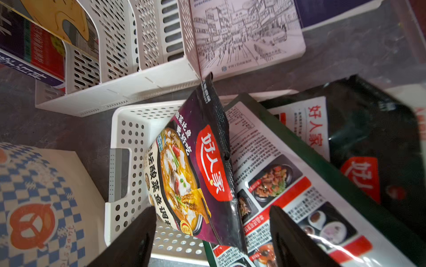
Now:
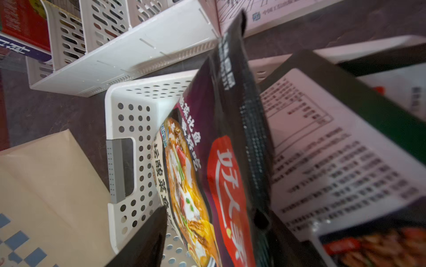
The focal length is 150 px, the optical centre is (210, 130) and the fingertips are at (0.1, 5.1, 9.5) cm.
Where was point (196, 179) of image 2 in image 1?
[188, 161]
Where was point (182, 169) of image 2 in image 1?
[177, 159]
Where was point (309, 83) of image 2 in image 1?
[246, 109]
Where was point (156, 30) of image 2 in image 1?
[158, 73]
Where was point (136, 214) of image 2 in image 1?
[127, 215]
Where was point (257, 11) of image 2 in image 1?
[224, 65]
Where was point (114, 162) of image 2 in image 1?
[115, 166]
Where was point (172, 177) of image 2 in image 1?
[166, 172]
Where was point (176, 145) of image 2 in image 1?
[172, 145]
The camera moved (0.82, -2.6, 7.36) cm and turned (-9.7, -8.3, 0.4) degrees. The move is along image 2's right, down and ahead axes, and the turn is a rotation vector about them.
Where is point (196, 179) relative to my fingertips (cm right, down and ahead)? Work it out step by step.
In image 1: (188, 161)
Lens distortion: small
With the camera's turn undone = (188, 161) rotated by (9.7, 8.3, -0.4) degrees = (210, 135)
Parallax in y = 135 − 179 = -44 px
Pixels from centre = 135 − 130 = 5 px
Depth = (focal length × move down − pixels from centre × move ahead) ÷ parallax = (150 × (-2.6) − 5 × 7.36) ÷ (-44) = (-390 − 36.8) ÷ (-44) = -426.8 ÷ (-44) = 9.7 cm
Right of the camera ≈ -0.9 cm
Down from the camera ≈ 3.0 cm
Offset = (right, down, depth) − fingertips = (-0.9, 3.0, 9.7) − (0.1, 5.1, 9.5) = (-1.0, -2.1, 0.2) cm
Between the fingers? maybe
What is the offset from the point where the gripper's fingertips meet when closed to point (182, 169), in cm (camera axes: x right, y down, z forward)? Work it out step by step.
In image 1: (177, 159)
Lens distortion: small
With the camera's turn undone = (177, 159) rotated by (9.7, 8.3, -0.4) degrees = (200, 133)
Parallax in y = 133 − 169 = -36 px
Pixels from centre = 133 − 130 = 3 px
Depth = (focal length × move down − pixels from centre × move ahead) ÷ parallax = (150 × (-2.6) − 3 × 7.36) ÷ (-36) = (-390 − 22.08) ÷ (-36) = -412.08 ÷ (-36) = 11.4 cm
Right of the camera ≈ -2.1 cm
Down from the camera ≈ 2.7 cm
Offset = (right, down, depth) − fingertips = (-2.1, 2.7, 11.4) − (0.1, 5.1, 9.5) = (-2.2, -2.4, 1.9) cm
Between the fingers? no
